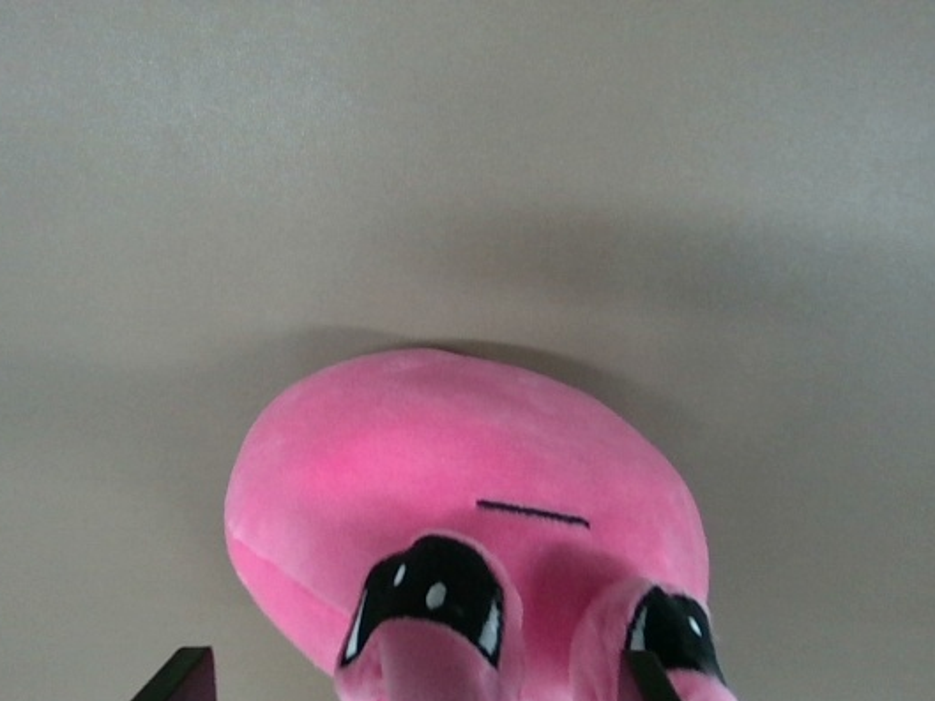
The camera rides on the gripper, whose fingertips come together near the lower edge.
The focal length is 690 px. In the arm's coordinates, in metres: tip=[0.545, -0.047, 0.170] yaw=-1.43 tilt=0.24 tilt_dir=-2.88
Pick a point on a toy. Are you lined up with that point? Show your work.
Toy: at (448, 590)
Spot straight below the gripper: (416, 690)
Gap right in the image ≈ 0.008 m
Gap up in the image ≈ 0.025 m
Image right, in the arm's axes = (cos(yaw), sin(yaw)) = (cos(-1.43), sin(-1.43)) = (0.140, -0.990)
Image up, in the arm's axes = (-sin(yaw), cos(yaw)) = (0.990, 0.140)
Move = gap right × image right + gap up × image up = 0.008 × (0.140, -0.990) + 0.025 × (0.990, 0.140) = (0.026, -0.004) m
Target = tip + move = (0.545, -0.047) + (0.026, -0.004) = (0.571, -0.051) m
Length of the move = √(0.026² + (-0.004)²) = 0.026 m
Lined up (within 0.02 m)? 0.026 ≥ 0.02, so no
